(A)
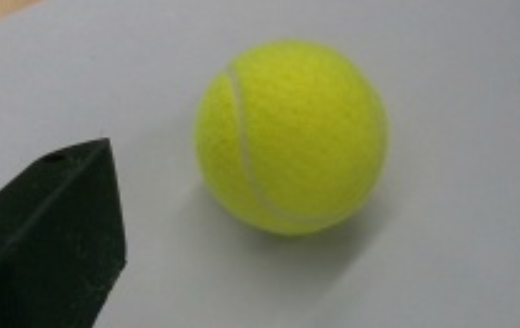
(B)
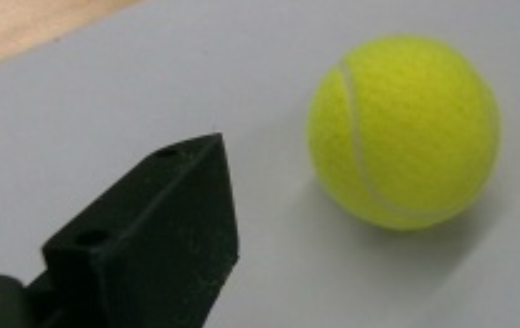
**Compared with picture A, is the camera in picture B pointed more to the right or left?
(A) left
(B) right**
A

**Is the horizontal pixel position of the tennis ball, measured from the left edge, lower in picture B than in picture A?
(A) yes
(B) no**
B

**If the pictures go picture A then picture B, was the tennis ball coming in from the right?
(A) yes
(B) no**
B

